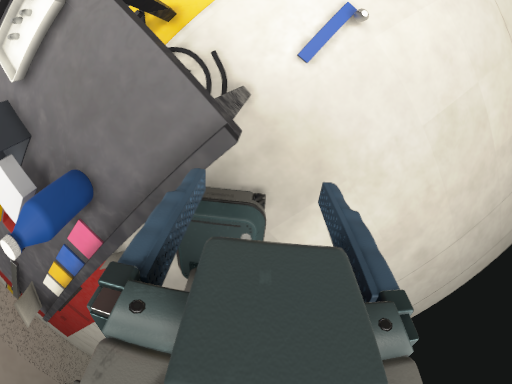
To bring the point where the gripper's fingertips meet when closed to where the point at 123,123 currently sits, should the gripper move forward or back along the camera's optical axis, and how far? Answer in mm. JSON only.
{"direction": "forward", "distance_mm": 188}

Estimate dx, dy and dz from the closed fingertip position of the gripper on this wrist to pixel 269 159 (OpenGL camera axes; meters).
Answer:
(0.064, 0.163, -1.072)

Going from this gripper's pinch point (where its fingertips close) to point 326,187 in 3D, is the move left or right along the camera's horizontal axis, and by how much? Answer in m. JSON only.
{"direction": "right", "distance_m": 0.042}

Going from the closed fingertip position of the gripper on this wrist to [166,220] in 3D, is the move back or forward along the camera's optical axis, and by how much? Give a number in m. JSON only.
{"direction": "back", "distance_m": 0.063}

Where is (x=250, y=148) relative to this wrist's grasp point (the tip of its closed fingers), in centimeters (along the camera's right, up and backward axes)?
(-3.3, 21.6, -104.8)

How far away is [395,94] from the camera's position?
104.0 centimetres

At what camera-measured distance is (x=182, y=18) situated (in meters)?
0.911

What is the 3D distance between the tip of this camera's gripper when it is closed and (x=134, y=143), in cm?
30.4

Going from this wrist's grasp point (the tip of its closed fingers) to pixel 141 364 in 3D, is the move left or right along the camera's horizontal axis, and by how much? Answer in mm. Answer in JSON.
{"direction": "left", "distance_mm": 30}

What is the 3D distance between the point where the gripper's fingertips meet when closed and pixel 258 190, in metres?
1.156

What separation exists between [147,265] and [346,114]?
1.214 meters

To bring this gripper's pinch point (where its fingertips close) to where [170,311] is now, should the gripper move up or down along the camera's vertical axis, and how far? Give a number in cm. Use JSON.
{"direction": "down", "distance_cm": 3.5}

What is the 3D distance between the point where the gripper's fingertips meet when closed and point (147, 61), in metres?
0.296

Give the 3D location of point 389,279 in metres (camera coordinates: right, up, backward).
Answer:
(0.054, -0.035, -0.083)

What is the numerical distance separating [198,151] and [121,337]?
1.049ft

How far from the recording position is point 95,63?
0.306m

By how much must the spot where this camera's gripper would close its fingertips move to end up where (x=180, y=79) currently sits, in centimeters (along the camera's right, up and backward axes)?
(-11.8, 16.4, -15.6)

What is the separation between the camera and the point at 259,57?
1007 mm

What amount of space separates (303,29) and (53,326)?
5.085 m

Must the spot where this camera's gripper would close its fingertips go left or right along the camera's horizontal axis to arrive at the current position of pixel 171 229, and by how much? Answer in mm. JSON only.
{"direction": "left", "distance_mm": 42}
